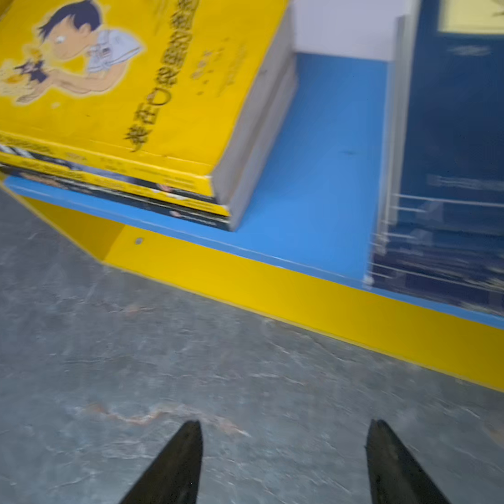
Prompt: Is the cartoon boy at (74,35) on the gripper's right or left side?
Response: left

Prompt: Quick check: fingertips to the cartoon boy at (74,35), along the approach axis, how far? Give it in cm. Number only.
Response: 19.1

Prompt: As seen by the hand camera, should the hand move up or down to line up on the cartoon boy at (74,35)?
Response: up

